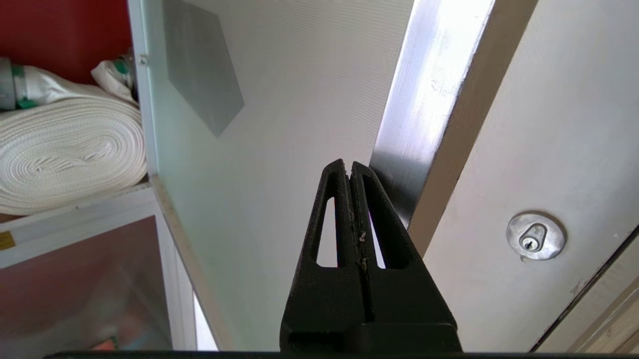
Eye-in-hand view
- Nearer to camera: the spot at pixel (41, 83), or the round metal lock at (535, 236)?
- the round metal lock at (535, 236)
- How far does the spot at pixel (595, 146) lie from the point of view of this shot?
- 26.9 cm
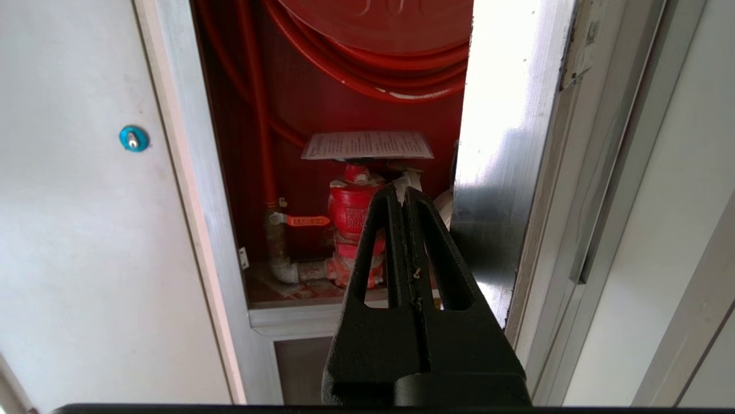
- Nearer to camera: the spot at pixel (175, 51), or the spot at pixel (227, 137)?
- the spot at pixel (175, 51)
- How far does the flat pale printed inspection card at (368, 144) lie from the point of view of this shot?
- 60.3 cm
